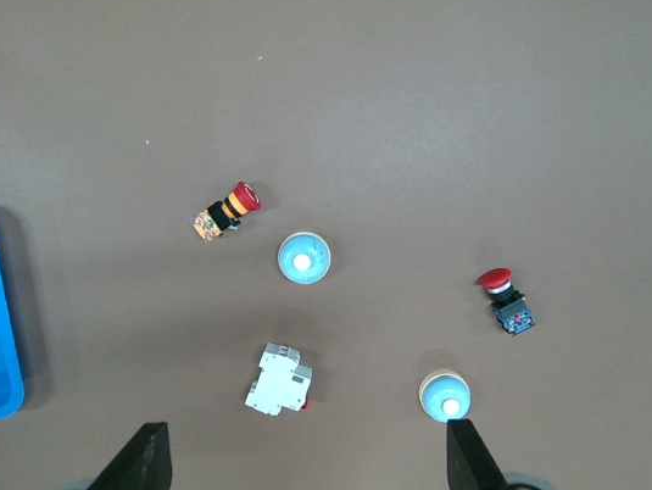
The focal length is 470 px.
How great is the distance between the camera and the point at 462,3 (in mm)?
543

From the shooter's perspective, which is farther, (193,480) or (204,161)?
(193,480)

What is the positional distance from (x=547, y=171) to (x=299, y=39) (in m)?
0.335

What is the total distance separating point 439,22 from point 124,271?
48.1cm

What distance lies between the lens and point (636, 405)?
601 millimetres

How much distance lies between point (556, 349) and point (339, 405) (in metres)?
0.290

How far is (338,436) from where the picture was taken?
2.019ft

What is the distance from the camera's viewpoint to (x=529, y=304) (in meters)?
0.587

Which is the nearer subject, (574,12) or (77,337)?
(574,12)

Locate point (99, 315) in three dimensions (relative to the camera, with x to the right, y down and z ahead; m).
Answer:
(-0.286, 0.089, 0.599)

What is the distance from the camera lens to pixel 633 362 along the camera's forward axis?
0.594m

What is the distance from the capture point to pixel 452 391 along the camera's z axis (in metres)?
0.576

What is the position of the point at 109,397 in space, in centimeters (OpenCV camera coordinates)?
(-28.2, 19.9, 61.3)

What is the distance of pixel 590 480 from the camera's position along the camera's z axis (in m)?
0.616

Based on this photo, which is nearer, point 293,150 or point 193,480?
point 293,150

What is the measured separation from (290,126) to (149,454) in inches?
18.78

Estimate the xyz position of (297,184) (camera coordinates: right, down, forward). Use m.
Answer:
(-0.033, -0.073, 0.574)

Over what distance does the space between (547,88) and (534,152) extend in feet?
0.250

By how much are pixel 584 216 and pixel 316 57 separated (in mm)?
378

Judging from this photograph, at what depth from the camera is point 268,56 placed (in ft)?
1.823

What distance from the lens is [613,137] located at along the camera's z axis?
0.558 meters
